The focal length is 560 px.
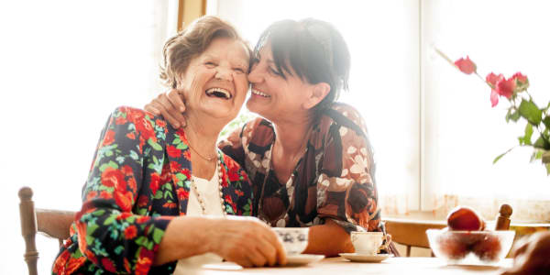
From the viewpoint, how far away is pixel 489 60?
146 inches

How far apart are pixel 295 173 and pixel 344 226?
292 millimetres

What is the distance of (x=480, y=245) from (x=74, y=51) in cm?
254

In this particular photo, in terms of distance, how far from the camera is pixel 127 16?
3.41 m

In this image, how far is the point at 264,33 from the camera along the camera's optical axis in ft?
6.01

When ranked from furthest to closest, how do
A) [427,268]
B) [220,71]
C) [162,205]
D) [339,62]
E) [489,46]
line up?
[489,46] > [339,62] > [220,71] > [162,205] > [427,268]

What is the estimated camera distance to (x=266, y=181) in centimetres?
176

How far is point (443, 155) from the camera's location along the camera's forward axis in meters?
3.82

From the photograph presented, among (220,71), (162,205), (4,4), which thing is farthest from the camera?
(4,4)

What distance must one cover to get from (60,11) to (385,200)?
2354 mm

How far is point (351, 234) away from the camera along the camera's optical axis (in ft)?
4.18

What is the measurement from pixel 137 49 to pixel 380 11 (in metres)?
1.74

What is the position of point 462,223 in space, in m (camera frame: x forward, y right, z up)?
(1.14, 0.38, -0.18)

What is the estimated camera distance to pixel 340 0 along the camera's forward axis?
407cm

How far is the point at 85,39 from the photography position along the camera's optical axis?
3131mm

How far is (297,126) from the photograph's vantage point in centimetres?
183

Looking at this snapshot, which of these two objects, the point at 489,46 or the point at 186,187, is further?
the point at 489,46

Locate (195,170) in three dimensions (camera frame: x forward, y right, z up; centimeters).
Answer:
(153, -22, -9)

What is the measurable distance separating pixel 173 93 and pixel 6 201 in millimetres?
1505

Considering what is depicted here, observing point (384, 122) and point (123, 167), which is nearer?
point (123, 167)

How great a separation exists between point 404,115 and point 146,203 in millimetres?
2910

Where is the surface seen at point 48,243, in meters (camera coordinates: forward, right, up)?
(2.94, -1.20, -0.56)

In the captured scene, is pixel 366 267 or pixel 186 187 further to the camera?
pixel 186 187
